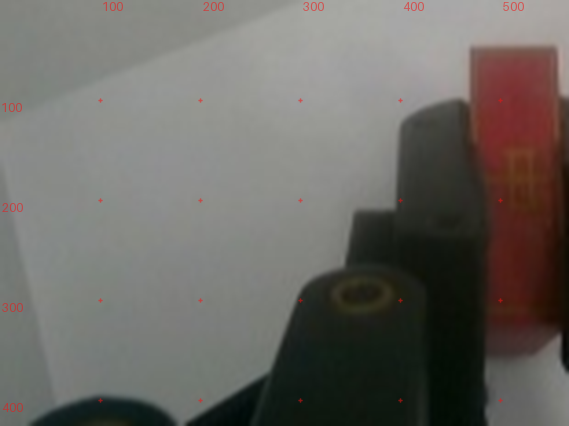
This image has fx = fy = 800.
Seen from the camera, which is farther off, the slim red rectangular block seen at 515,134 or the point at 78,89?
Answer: The point at 78,89, it's more distant.
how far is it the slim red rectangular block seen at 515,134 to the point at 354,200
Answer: Just about 4.5 centimetres.
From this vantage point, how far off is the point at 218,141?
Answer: The camera is 14.3 centimetres from the point at 218,141.
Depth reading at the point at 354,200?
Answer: That's 13.5 centimetres.
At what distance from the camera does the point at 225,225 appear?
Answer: About 13.9 centimetres.
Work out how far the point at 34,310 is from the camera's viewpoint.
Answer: It's 14.3 centimetres away.
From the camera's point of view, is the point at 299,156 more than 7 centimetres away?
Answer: yes
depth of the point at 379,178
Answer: The point at 379,178 sits about 13.5 centimetres away.
